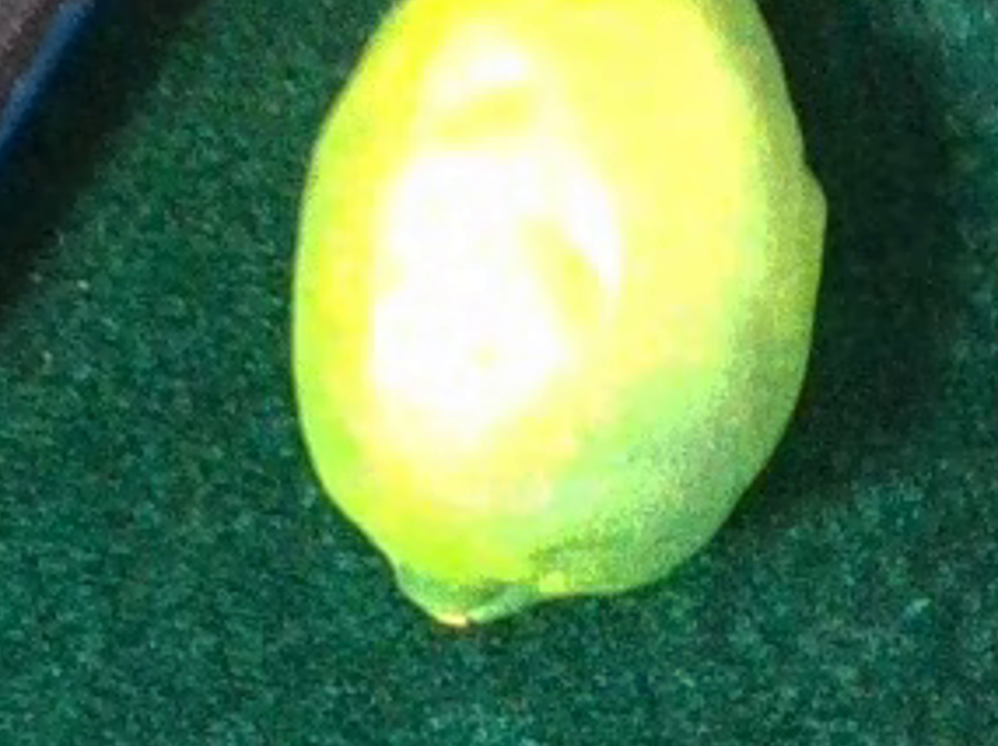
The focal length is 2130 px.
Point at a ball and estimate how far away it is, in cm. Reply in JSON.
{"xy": [558, 250], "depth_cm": 23.2}
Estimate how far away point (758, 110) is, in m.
0.239
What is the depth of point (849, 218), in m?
0.288
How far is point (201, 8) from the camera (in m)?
0.285
